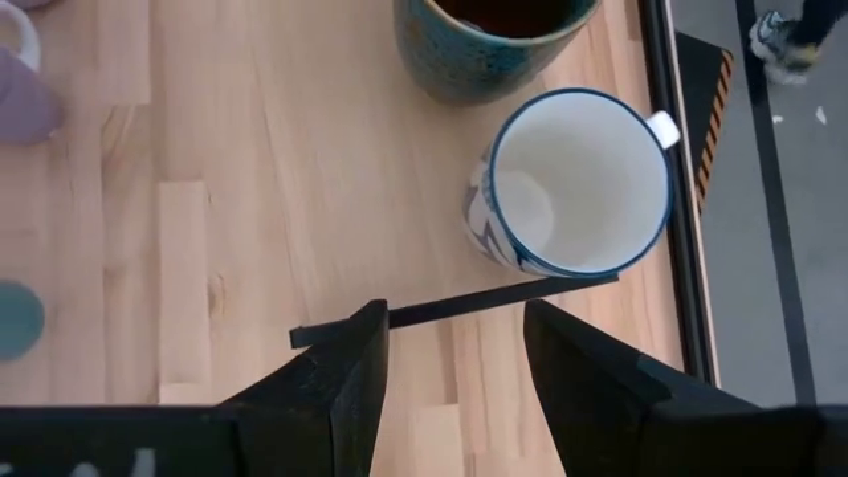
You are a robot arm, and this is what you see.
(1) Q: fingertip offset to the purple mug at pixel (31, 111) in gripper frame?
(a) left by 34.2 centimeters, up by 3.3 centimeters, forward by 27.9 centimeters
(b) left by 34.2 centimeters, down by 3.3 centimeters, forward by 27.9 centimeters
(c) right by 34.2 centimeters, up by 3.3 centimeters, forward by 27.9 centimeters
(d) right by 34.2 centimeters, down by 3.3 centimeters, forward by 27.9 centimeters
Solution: a
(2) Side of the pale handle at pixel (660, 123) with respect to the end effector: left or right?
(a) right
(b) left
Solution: a
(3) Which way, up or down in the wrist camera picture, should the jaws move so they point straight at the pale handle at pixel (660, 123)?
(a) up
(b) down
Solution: a
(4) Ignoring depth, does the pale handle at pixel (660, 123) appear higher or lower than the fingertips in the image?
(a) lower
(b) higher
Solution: b
